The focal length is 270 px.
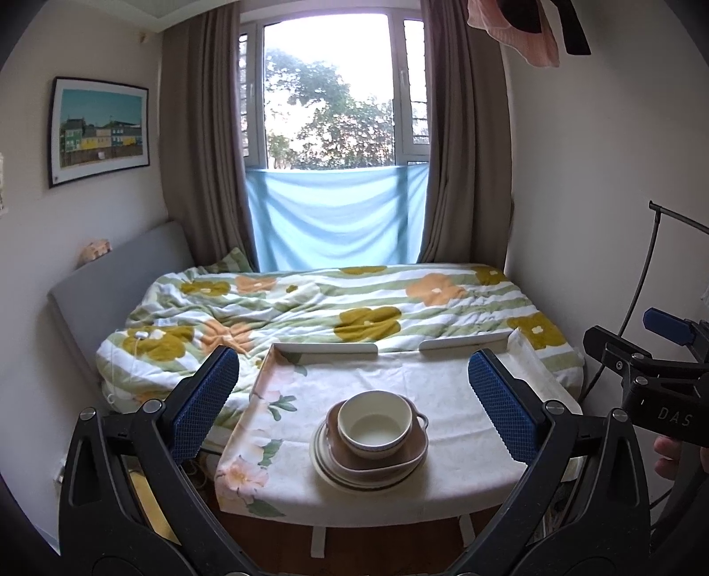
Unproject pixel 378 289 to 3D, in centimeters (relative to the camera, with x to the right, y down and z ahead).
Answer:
(12.3, 8.6, 141.9)

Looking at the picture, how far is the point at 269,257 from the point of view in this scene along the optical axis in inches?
74.40

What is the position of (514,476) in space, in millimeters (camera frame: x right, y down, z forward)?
(284, 364, 319)

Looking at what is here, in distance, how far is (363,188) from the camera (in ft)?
5.67

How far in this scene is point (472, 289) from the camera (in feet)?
4.41

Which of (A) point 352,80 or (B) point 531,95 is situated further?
(A) point 352,80

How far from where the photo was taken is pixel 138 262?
3.618 feet

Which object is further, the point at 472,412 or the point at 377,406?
the point at 472,412

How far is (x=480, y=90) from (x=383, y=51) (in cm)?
64.0

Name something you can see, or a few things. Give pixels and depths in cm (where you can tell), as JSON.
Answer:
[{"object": "light blue cloth", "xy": [333, 222], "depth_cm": 180.3}, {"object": "brown dish", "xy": [410, 454], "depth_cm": 35.5}, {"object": "window", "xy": [330, 98]}, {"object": "bed", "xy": [364, 306], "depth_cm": 128.6}]

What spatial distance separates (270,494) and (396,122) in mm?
1806

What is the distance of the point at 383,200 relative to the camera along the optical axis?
176.1 cm

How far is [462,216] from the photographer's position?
5.135 ft

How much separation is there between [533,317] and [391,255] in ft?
3.60

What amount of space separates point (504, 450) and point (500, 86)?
1.68m

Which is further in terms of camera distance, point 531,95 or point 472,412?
point 531,95

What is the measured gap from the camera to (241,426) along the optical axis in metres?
0.46

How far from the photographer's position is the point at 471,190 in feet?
4.86
